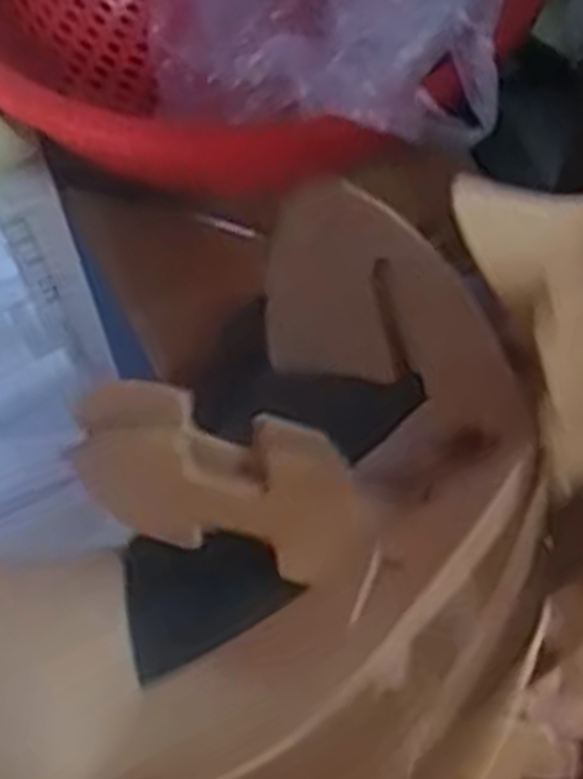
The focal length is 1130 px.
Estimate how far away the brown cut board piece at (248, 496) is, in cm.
28.3
